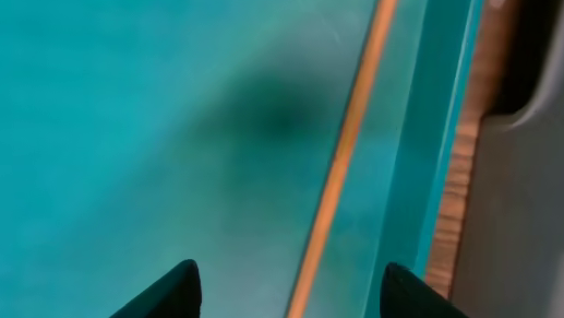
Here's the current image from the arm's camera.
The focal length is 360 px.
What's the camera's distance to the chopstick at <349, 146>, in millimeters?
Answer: 148 mm
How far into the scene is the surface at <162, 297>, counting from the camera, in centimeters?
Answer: 7.2 cm
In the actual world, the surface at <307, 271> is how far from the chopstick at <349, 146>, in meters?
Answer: 0.058 m
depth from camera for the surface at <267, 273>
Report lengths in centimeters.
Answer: 16.1 cm
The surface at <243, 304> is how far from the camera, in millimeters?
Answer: 164 mm
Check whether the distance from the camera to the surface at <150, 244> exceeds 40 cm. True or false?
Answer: false
